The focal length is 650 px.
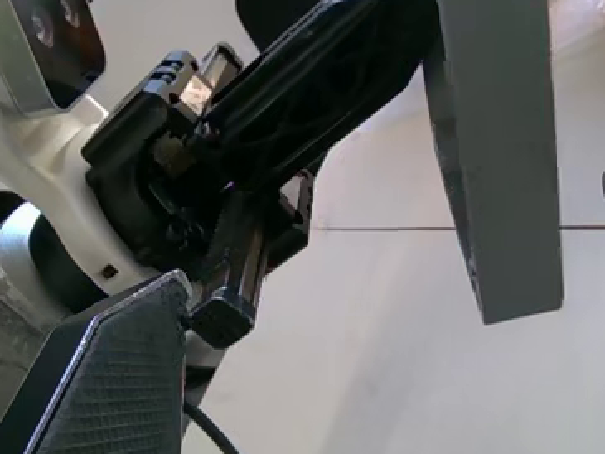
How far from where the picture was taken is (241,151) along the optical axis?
6.57 inches

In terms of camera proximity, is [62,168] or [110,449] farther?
[62,168]

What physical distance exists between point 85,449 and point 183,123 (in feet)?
0.38

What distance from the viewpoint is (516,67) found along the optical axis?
12.0 cm

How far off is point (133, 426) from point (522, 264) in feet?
0.30

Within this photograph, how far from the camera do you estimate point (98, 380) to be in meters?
0.08

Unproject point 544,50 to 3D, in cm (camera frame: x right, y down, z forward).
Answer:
(4.6, -3.3, 11.9)

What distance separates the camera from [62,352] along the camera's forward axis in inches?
3.15

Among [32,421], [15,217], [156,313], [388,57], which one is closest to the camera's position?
[32,421]

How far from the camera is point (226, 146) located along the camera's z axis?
0.17m

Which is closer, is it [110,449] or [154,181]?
[110,449]

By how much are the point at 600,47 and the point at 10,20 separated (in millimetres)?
366

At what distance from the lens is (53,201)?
0.584ft

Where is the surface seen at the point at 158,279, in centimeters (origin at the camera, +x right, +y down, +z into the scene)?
(-2.3, 0.8, 10.4)

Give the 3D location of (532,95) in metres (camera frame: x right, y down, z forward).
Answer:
(0.044, -0.025, 0.122)

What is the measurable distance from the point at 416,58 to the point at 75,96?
0.295 feet

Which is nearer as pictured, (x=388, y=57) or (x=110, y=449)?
(x=110, y=449)

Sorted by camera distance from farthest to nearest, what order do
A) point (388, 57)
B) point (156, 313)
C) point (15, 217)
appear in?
1. point (15, 217)
2. point (388, 57)
3. point (156, 313)

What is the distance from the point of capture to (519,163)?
12.9 cm

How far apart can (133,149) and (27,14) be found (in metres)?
0.04

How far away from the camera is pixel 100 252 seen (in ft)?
0.60

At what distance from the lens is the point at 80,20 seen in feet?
0.60

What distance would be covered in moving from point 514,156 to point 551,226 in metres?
0.02
